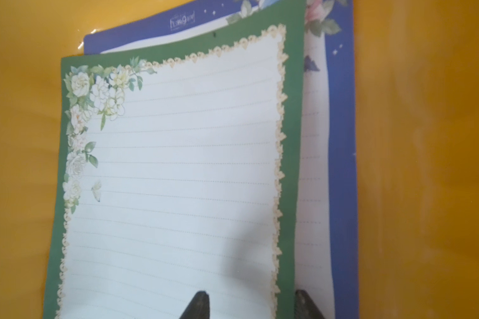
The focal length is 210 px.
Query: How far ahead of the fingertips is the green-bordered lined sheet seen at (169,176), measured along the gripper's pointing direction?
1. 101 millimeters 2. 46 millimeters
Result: 2
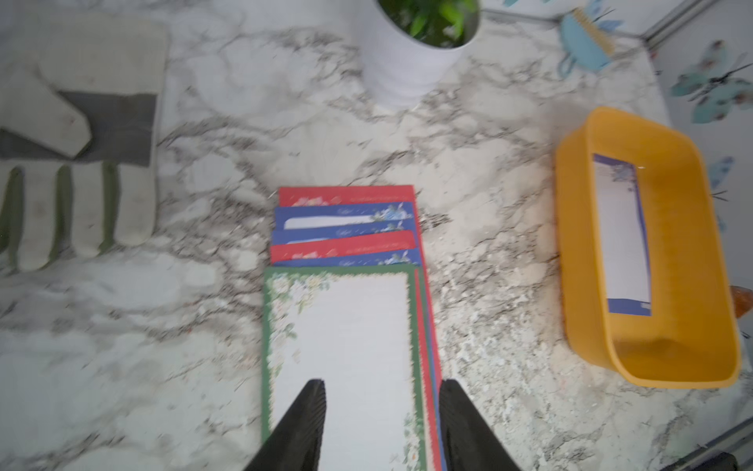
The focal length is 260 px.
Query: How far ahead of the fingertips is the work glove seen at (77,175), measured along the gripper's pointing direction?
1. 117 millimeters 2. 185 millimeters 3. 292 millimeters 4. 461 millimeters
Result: 2
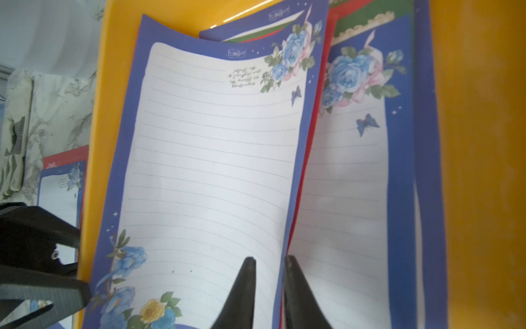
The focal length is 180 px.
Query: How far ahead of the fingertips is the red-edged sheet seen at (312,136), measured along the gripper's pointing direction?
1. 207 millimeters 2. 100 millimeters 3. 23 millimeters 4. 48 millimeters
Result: 4
